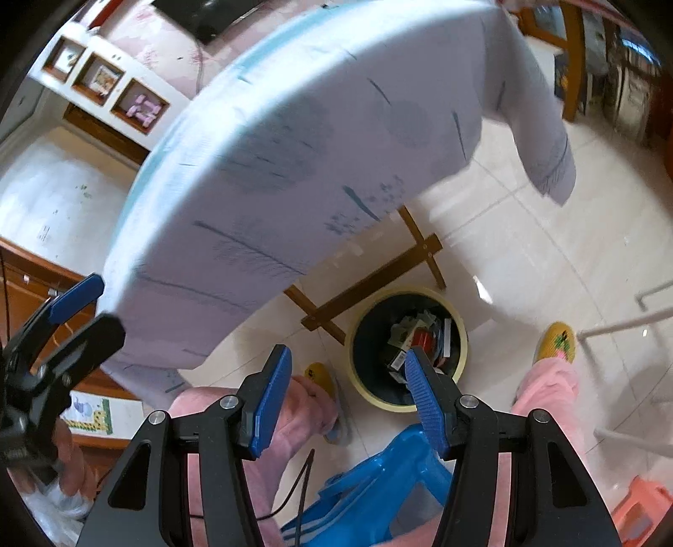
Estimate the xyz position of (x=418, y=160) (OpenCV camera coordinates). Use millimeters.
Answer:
(66, -118, 212)

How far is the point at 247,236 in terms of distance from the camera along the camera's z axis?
0.223m

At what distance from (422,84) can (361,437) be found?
877 mm

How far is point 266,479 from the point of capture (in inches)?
12.43

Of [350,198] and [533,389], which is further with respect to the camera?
[533,389]

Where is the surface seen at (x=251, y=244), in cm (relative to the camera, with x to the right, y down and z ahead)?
(-9.1, -4.2, 23.4)

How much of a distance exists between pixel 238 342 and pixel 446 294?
941 mm

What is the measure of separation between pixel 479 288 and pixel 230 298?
2.136 feet

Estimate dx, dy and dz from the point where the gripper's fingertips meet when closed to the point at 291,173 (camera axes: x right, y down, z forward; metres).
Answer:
(-0.045, -0.125, 0.056)

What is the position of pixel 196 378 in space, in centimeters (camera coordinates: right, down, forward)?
(-85.7, 51.7, 122.1)

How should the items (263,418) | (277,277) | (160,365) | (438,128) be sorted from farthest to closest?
(160,365) > (277,277) > (438,128) > (263,418)

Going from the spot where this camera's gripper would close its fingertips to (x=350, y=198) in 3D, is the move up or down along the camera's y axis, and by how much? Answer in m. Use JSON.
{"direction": "up", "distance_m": 0.118}

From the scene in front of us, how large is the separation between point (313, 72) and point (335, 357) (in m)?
0.858

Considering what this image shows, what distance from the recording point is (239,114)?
14.2 centimetres

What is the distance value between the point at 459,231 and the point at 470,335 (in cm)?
32.8

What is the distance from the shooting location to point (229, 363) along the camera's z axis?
1122 mm

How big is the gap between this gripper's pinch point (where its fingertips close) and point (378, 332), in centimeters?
52.9

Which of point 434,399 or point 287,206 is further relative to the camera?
point 287,206

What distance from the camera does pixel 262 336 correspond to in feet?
3.525

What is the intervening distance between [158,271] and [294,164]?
0.557 ft

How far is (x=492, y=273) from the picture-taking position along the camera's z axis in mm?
668

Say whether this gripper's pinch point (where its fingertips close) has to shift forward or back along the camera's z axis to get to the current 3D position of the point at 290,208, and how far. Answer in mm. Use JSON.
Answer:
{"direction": "forward", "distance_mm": 86}

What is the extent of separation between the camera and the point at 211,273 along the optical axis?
0.798 ft

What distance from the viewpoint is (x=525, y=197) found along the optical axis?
2.172 ft

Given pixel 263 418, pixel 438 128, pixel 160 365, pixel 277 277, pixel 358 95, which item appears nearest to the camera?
pixel 263 418

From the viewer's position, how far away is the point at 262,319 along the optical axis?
43.39 inches

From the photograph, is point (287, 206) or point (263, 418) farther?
point (287, 206)
